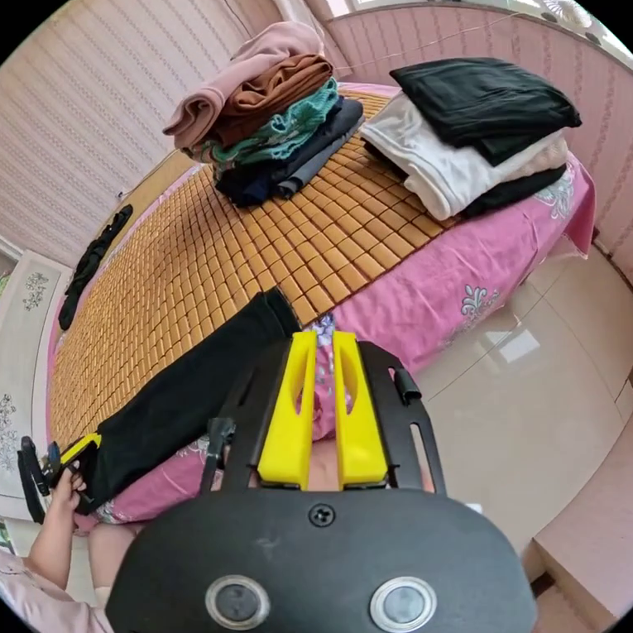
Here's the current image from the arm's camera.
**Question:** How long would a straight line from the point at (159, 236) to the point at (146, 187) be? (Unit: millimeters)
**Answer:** Roughly 1043 millimetres

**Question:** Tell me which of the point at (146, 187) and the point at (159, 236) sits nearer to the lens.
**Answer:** The point at (159, 236)

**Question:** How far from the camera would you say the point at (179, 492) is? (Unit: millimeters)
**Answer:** Roughly 331 millimetres

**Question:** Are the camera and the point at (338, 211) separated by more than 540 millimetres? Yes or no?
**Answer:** No

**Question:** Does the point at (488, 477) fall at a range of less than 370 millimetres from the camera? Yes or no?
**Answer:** No

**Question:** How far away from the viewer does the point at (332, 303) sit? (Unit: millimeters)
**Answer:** Roughly 333 millimetres

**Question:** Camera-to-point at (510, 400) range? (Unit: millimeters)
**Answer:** Roughly 648 millimetres

